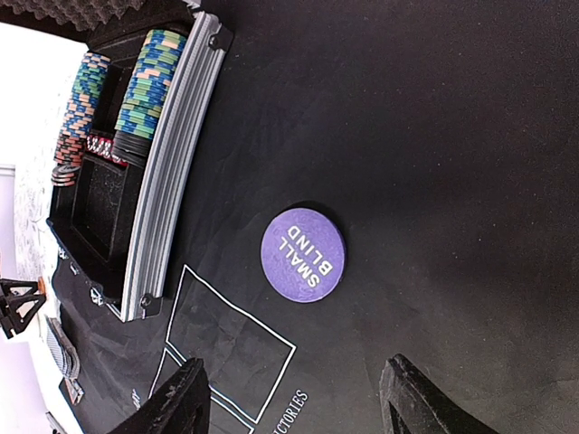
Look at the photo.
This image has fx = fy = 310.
The point at column 522, row 304 vs the point at column 97, row 136: is the first one nearer the camera? Yes or no?
Yes
The point at column 176, row 125 vs the point at column 202, row 379: is the first one nearer the camera? Yes or no?
No
The point at column 395, row 127 vs the point at column 61, row 358: is the first one nearer the camera? Yes or no?
Yes
Guess how far the point at column 174, row 410 is from the lens.
About 65mm
Measure the point at column 176, row 125 to the point at column 395, row 127, straight line.
About 123mm
